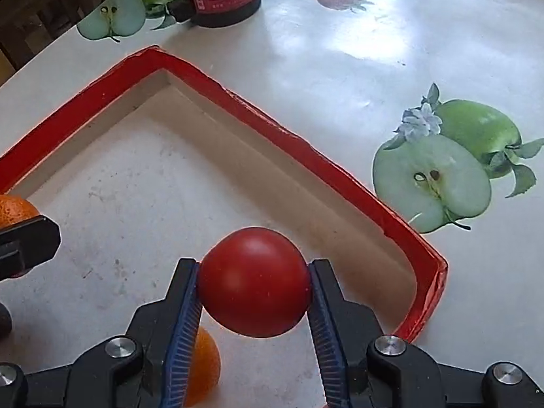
**Question:** How about the red tomato at <253, 282>, does it exceed 0.02 m across?
**Answer:** Yes

